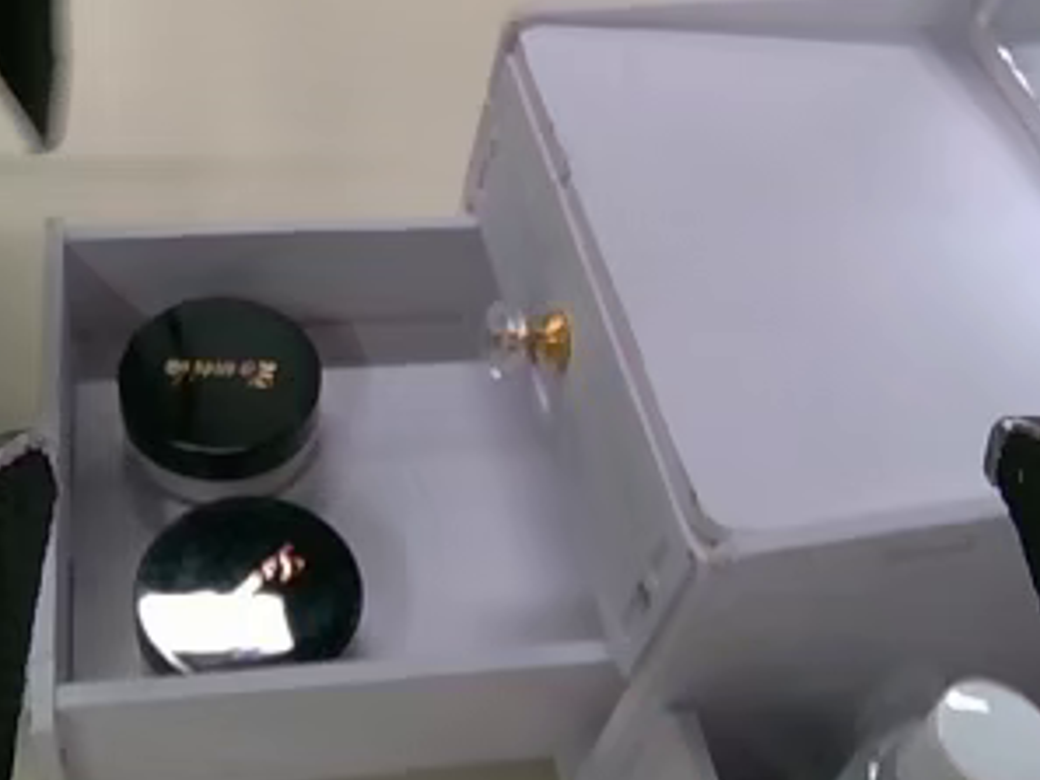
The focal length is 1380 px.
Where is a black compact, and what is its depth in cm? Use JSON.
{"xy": [246, 585], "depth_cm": 31.3}
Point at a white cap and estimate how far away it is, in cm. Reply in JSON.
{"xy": [978, 760], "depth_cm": 23.3}
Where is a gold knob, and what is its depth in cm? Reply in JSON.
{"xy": [534, 341], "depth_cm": 31.0}
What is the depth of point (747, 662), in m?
0.274
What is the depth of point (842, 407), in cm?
27.3
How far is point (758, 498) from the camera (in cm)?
25.4
